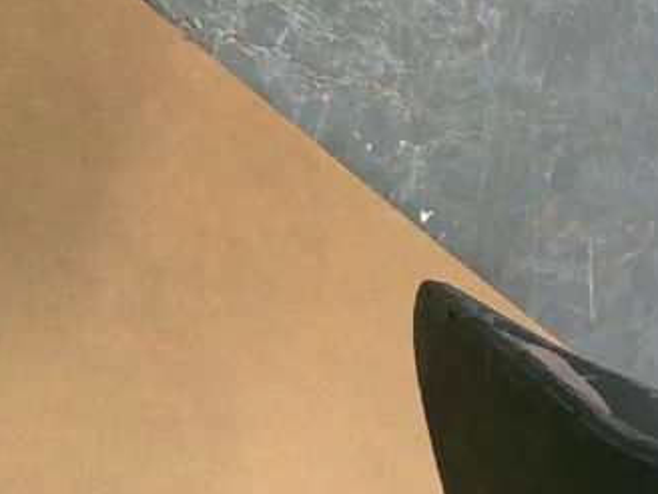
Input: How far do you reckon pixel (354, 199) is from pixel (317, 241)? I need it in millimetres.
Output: 27 mm
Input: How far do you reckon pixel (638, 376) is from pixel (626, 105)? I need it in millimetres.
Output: 249 mm
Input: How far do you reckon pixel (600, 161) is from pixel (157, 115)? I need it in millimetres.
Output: 393 mm
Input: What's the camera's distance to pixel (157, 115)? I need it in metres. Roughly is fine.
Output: 0.27 m
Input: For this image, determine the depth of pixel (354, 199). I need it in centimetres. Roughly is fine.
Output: 37 cm
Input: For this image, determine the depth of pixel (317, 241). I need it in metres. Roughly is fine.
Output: 0.35 m
